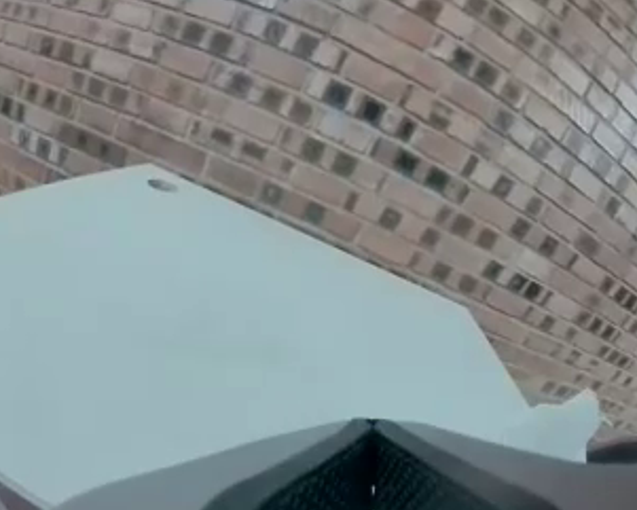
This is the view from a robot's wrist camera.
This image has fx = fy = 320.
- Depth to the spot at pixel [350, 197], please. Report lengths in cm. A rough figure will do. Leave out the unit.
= 66
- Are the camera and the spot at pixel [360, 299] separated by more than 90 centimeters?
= no
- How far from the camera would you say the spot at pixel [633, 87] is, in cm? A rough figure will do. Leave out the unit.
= 49
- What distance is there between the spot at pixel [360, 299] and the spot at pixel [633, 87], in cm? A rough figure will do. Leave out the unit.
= 82
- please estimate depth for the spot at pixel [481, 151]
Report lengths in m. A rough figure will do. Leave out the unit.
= 0.60
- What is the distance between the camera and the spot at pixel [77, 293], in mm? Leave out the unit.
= 271
